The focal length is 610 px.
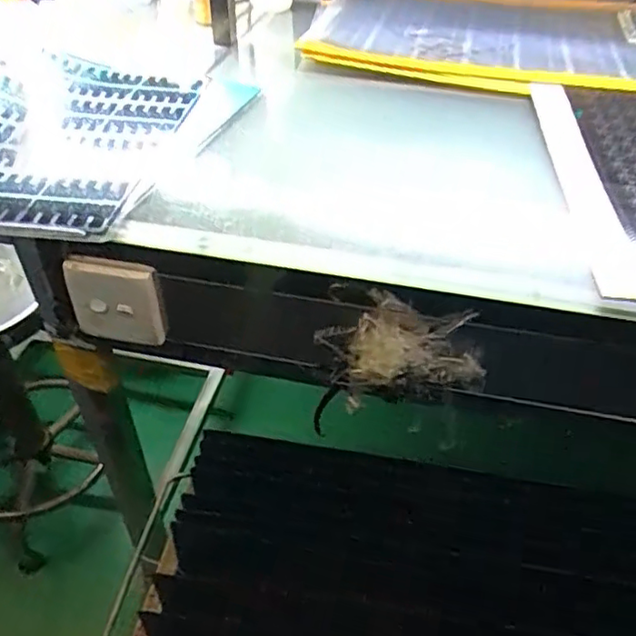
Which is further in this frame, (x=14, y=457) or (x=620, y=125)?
(x=14, y=457)

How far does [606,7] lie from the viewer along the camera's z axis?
1071 millimetres

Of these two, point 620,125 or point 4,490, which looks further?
point 4,490

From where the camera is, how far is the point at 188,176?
1.311m

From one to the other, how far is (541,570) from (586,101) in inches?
24.16

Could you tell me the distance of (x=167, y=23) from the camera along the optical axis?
1.202 m

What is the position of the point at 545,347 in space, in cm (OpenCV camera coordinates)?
(19.8, 2.6, 53.1)

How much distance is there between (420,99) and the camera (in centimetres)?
87.8

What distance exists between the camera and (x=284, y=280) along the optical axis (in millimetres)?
547

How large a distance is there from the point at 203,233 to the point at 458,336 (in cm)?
25.0

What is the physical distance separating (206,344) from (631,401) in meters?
0.410

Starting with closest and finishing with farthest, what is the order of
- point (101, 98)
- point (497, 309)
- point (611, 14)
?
1. point (497, 309)
2. point (101, 98)
3. point (611, 14)

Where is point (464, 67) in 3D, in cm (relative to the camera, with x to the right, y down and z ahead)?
(20.2, -34.4, 84.0)

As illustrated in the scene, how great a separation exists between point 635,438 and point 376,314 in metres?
0.271

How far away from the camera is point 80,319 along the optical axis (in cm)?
63.3

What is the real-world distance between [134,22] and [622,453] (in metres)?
1.206

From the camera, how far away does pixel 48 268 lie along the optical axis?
61.1 centimetres

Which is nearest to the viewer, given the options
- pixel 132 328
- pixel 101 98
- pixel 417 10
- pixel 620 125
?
pixel 132 328

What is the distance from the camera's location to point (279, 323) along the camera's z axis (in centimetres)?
59.0

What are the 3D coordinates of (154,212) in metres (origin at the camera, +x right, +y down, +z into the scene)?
(-0.157, -0.101, 0.585)

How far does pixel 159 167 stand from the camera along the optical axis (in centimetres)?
132.4

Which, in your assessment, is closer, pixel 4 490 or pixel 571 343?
pixel 571 343

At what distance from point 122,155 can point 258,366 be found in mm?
775
